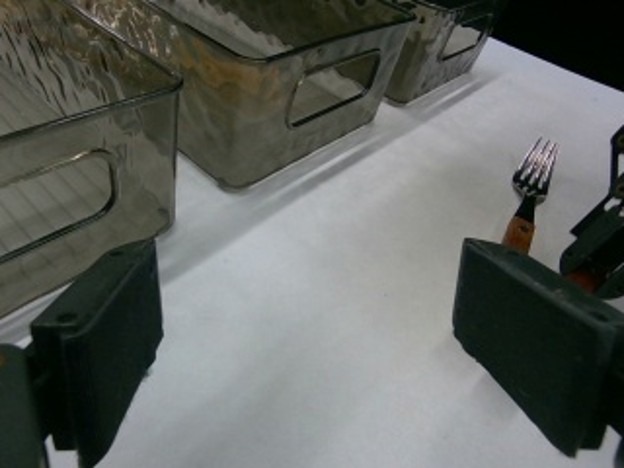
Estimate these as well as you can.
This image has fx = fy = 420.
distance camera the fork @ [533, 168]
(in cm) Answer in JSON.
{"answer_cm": 31.7}

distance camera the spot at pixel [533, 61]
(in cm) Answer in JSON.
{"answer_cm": 49.7}

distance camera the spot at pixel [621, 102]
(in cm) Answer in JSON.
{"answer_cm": 46.1}

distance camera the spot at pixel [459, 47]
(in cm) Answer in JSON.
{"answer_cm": 37.0}

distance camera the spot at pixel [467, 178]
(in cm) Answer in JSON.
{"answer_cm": 29.8}

